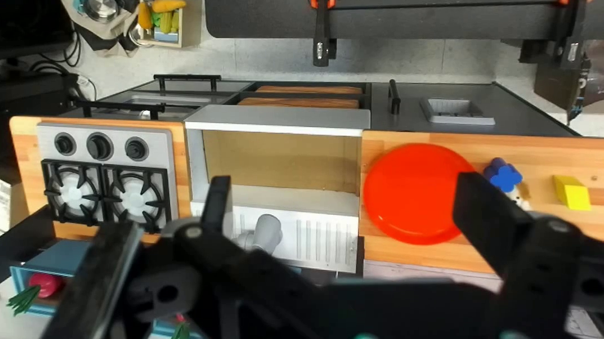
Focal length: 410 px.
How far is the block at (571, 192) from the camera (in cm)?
62.1
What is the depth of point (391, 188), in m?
0.71
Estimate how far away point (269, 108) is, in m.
0.92
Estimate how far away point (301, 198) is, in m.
0.85
